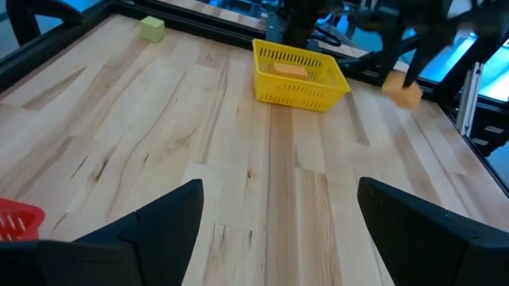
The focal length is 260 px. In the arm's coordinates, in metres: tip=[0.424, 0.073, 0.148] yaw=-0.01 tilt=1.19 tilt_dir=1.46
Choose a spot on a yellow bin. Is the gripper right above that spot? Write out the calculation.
Yellow bin: at (301, 83)
Spot straight below the gripper: below the image
Gap right in the image ~ 0.078 m
Gap up in the image ~ 0.282 m
Image right, in the arm's axes = (cos(yaw), sin(yaw)) = (cos(-0.01), sin(-0.01)) = (1.000, -0.010)
Image up, in the arm's axes = (-sin(yaw), cos(yaw)) = (0.010, 1.000)
Move = gap right * image right + gap up * image up = 0.078 * (1.000, -0.010) + 0.282 * (0.010, 1.000) = (0.081, 0.281) m
New position = tip + move = (0.424, 0.073) + (0.081, 0.281) = (0.505, 0.354) m
Distance to move = sqrt(0.081**2 + 0.281**2) = 0.292 m
Lined up (within 0.02 m)? 0.292 >= 0.02, so no
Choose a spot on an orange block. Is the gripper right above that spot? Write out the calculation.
Orange block: at (407, 94)
Spot straight below the gripper: below the image
Gap right in the image ~ 0.230 m
Gap up in the image ~ 0.262 m
Image right, in the arm's axes = (cos(yaw), sin(yaw)) = (cos(-0.01), sin(-0.01)) = (1.000, -0.010)
Image up, in the arm's axes = (-sin(yaw), cos(yaw)) = (0.010, 1.000)
Move = gap right * image right + gap up * image up = 0.230 * (1.000, -0.010) + 0.262 * (0.010, 1.000) = (0.233, 0.260) m
New position = tip + move = (0.424, 0.073) + (0.233, 0.260) = (0.657, 0.333) m
Distance to move = sqrt(0.233**2 + 0.260**2) = 0.349 m
Lined up (within 0.02 m)? 0.349 >= 0.02, so no
